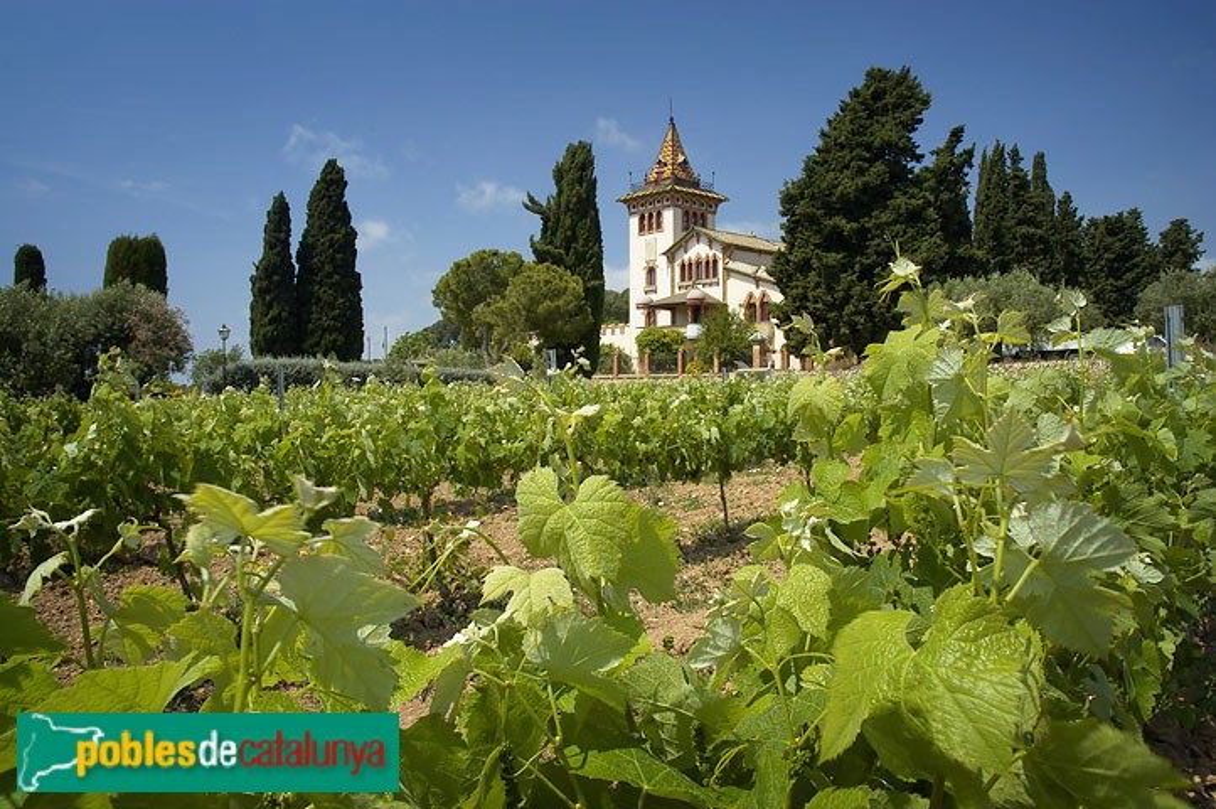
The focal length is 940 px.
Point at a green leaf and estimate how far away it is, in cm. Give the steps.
Pixel: (972, 683)
Edge pixels: (962, 585), (986, 771)
Size in the image = sqrt((986 - 962)^2 + (771 - 585)^2) = 188 px
Actual size: about 13.6 cm
Depth = focal length * actual size / size in the image = 940 * 13.6 / 188 = 68.0 cm
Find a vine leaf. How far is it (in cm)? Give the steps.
Pixel: (1068, 572)
Edge pixels: (1051, 503), (1087, 653)
Size in the image = sqrt((1087 - 1051)^2 + (653 - 503)^2) = 154 px
Actual size: about 11.4 cm
Depth = focal length * actual size / size in the image = 940 * 11.4 / 154 = 69.6 cm
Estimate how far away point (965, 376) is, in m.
0.767
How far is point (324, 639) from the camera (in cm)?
67.7
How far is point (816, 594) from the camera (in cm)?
72.6
